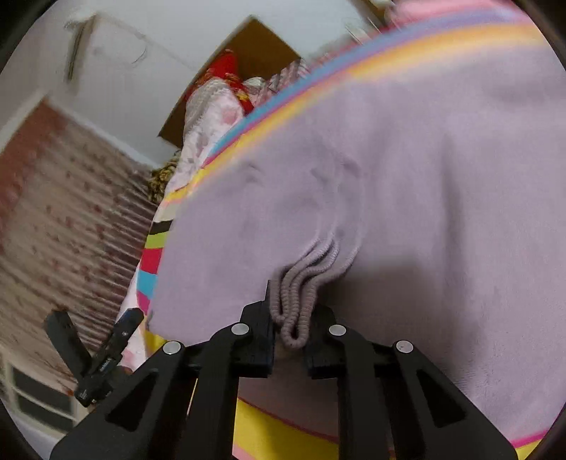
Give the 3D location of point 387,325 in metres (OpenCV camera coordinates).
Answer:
(0.050, 0.044, 0.091)

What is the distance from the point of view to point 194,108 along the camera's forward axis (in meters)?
1.194

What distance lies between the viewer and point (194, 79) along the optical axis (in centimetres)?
128.1

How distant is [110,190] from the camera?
5.543 ft

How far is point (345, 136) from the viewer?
168mm

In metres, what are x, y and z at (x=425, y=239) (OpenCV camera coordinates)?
(0.072, 0.002, 0.095)

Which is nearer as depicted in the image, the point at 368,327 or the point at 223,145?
the point at 368,327

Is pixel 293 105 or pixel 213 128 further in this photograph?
pixel 213 128

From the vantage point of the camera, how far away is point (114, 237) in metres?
1.640

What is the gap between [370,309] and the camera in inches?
4.02

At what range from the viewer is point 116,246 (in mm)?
1645

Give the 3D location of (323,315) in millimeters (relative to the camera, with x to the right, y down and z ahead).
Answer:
(17, 35, 90)

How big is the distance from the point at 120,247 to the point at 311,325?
2.235 m

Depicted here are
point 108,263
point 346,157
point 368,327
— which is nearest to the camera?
point 368,327

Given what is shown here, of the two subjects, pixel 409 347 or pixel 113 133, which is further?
pixel 113 133

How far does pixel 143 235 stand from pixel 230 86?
162.9 centimetres

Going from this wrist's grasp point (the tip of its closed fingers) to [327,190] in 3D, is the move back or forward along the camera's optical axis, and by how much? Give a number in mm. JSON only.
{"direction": "forward", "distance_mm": 32}

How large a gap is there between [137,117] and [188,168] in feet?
3.555

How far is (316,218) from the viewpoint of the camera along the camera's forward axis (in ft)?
0.514

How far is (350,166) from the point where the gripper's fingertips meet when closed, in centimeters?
10.3

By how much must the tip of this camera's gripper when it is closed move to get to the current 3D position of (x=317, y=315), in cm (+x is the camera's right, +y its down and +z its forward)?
(1.3, -0.1, -3.8)

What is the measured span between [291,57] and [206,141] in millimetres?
817

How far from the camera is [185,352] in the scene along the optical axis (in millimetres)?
67

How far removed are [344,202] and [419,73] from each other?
0.161 m

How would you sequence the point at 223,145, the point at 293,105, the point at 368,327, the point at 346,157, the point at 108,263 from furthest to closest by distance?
the point at 108,263 > the point at 223,145 > the point at 293,105 > the point at 346,157 > the point at 368,327

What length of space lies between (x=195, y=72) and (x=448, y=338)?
1.918 meters

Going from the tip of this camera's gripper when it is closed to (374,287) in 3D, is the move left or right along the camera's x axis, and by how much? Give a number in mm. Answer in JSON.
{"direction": "right", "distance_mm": 46}
